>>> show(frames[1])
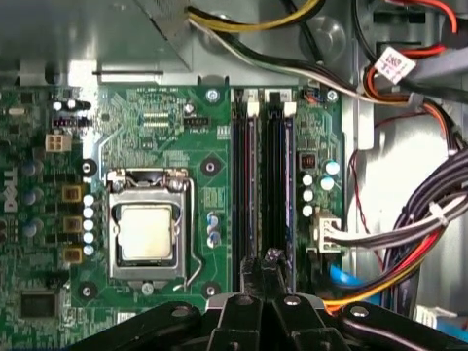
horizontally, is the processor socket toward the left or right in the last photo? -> Left.
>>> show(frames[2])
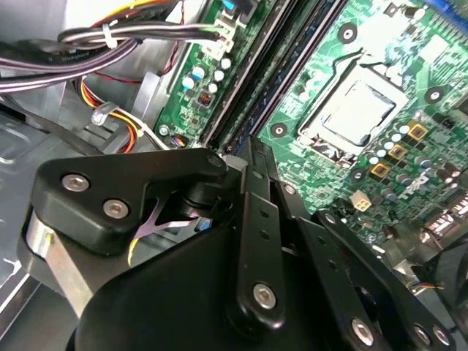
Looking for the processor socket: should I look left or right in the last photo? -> Right.
